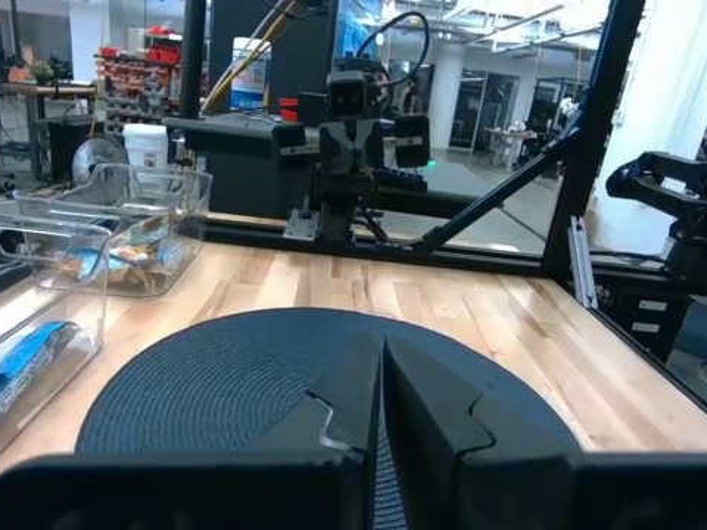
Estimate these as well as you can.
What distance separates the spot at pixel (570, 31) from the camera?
Approximately 131.5 inches.

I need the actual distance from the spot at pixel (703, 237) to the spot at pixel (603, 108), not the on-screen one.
Approximately 10.9 inches.

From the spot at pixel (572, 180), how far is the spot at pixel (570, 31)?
Approximately 128.2 inches.

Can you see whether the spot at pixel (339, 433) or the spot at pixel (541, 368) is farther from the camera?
The spot at pixel (541, 368).

